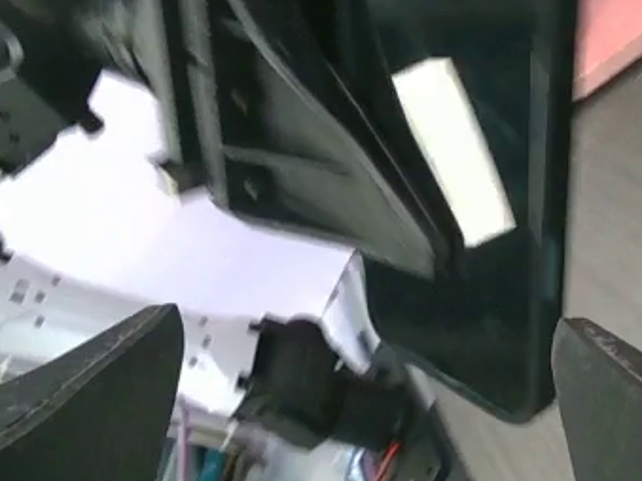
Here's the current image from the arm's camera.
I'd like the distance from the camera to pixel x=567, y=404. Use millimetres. approx. 136mm
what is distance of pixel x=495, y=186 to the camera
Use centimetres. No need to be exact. approx. 18cm
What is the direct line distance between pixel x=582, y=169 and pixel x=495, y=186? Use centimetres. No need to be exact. approx. 36cm
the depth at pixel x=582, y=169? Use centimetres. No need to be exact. approx. 51cm
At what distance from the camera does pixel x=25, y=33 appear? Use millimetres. approx. 305mm
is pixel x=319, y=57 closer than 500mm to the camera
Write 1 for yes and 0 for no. 1
